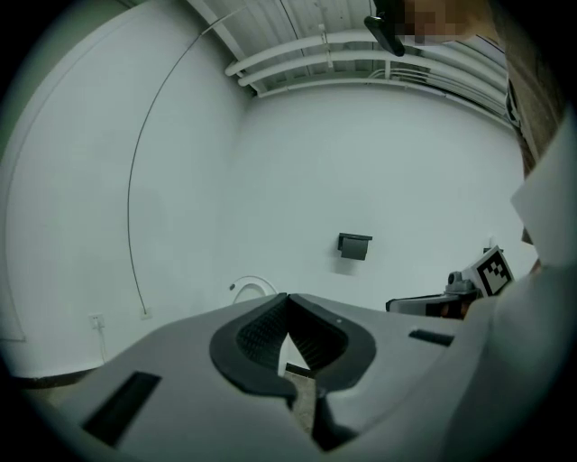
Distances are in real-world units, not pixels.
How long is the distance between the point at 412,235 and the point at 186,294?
1.631 m

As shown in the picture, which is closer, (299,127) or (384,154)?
(384,154)

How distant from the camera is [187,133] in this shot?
733mm

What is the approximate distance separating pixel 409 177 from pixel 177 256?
1676 millimetres

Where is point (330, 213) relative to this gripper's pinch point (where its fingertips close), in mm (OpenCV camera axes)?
(256, -158, 726)

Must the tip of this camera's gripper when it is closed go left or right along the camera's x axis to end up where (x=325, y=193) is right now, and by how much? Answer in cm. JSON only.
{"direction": "right", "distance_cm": 23.1}

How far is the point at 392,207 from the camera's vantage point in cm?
70.9

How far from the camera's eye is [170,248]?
75.4 centimetres

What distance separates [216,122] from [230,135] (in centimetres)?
20.1

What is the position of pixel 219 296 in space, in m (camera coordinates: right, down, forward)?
(-0.609, 0.587, 1.052)

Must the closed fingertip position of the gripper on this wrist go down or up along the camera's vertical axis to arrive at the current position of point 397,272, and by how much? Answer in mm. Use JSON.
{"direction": "down", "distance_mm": 201}

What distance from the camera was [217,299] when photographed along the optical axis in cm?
105.4

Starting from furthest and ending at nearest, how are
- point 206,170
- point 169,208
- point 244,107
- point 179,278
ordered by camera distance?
point 244,107 > point 206,170 > point 179,278 > point 169,208

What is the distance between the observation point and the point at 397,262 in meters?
0.666

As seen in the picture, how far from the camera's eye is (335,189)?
2.757ft

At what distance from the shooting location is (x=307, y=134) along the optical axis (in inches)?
37.76

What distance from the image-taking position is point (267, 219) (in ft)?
3.226

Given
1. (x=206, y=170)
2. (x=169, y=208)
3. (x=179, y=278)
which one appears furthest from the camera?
(x=206, y=170)

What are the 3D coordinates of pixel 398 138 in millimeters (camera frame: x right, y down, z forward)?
(792, -664, 715)

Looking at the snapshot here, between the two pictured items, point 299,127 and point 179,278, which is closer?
point 179,278

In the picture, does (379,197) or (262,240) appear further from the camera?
(262,240)

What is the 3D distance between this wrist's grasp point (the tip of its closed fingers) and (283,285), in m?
0.837

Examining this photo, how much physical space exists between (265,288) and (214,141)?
48.70 inches

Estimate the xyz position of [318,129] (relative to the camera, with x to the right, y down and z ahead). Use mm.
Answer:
(240, -806, 933)

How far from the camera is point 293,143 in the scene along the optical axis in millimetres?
994

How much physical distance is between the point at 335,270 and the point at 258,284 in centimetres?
46.3

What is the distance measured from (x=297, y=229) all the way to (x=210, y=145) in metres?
1.018
